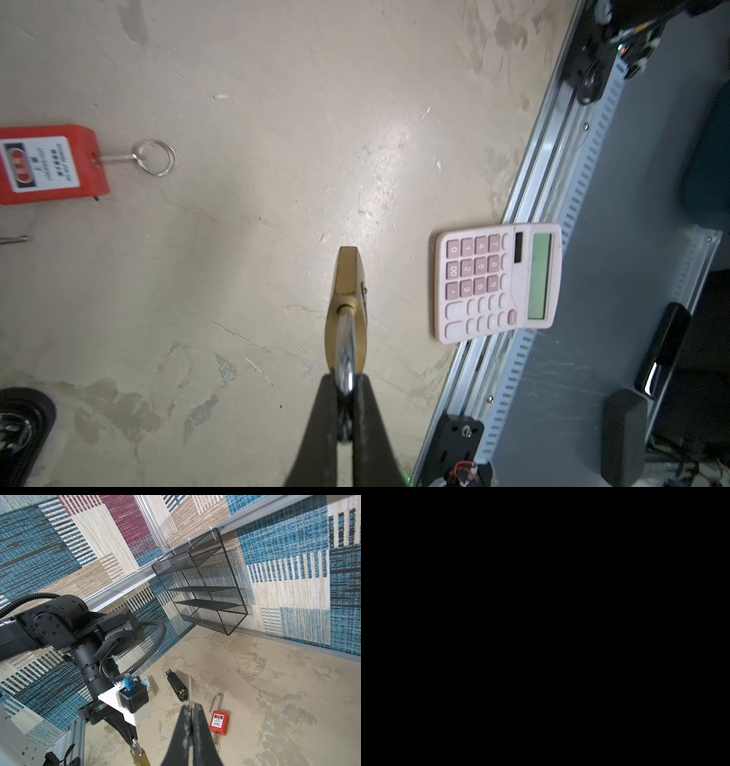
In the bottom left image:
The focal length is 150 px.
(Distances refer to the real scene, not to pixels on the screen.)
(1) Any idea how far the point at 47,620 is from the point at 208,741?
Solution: Somewhere around 28.0 centimetres.
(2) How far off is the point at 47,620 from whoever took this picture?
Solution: Looks like 24.2 centimetres.
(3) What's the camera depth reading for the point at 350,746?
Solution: 25.0 centimetres, roughly.
